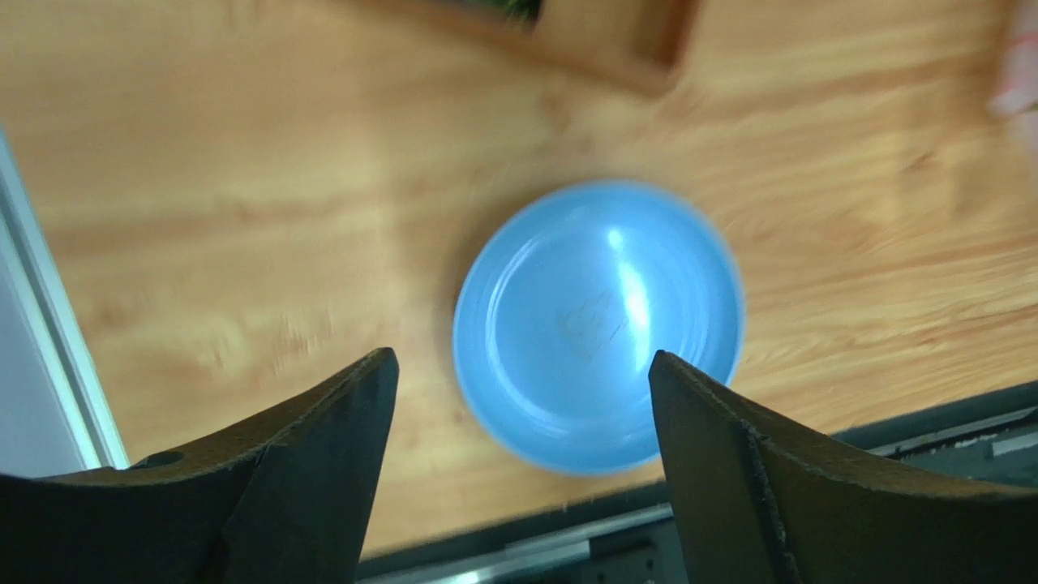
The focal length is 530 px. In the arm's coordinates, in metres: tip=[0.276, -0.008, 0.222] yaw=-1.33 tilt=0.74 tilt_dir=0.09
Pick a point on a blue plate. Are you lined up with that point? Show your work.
Blue plate: at (603, 285)
Where the gripper would land if it went straight down: (484, 283)
Gap right in the picture: about 0.083 m
Gap up in the picture: about -0.004 m
Picture right, in the arm's axes = (cos(yaw), sin(yaw)) = (cos(-1.33), sin(-1.33)) = (0.238, -0.971)
Picture up, in the arm's axes = (-sin(yaw), cos(yaw)) = (0.971, 0.238)
Move = gap right * picture right + gap up * picture up = 0.083 * (0.238, -0.971) + (-0.004) * (0.971, 0.238) = (0.016, -0.082) m
Goal = tip + move = (0.276, -0.008) + (0.016, -0.082) = (0.292, -0.090) m
Distance to move = sqrt(0.016^2 + (-0.082)^2) = 0.084 m
Lined up (within 0.02 m)? 0.084 >= 0.02, so no
